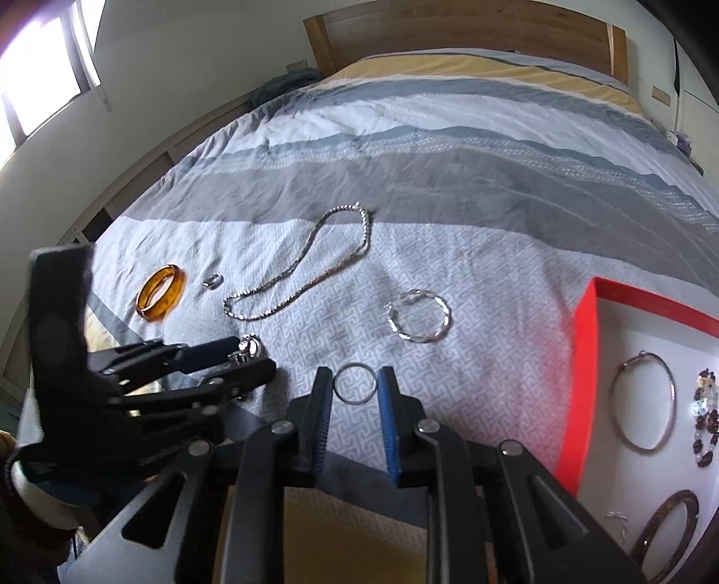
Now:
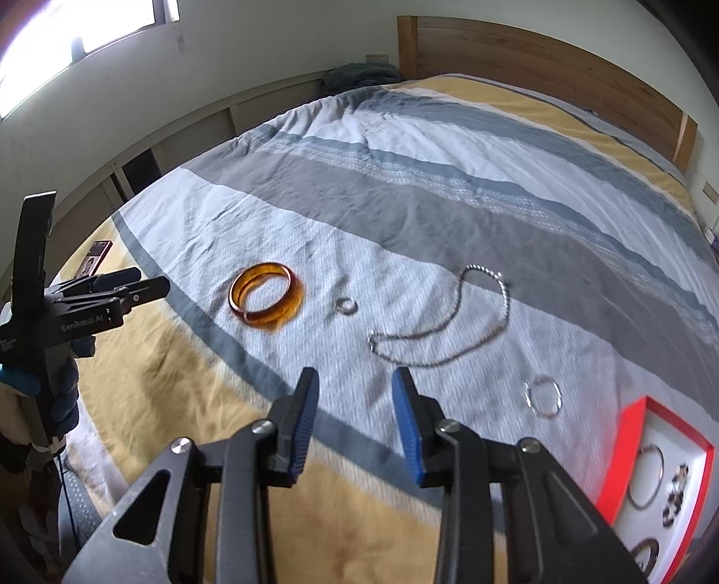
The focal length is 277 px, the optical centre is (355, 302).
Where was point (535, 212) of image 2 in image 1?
[422, 141]
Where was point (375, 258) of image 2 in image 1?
[244, 234]
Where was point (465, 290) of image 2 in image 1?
[321, 232]
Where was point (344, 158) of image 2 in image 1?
[244, 162]
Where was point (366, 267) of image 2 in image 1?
[234, 244]
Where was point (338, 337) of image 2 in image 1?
[202, 309]
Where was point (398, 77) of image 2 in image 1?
[319, 77]
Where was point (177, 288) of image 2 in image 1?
[108, 310]
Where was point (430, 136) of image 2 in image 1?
[328, 117]
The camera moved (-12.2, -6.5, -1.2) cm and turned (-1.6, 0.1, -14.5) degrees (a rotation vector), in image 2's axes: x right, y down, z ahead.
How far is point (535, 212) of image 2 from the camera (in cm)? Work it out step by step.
Same point in image 1: (422, 141)
Lens distortion: too large to triangulate
Depth ≈ 33.0 cm
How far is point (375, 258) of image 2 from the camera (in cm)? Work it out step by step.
Same point in image 1: (244, 234)
Lens distortion: too large to triangulate
Depth ≈ 29.4 cm
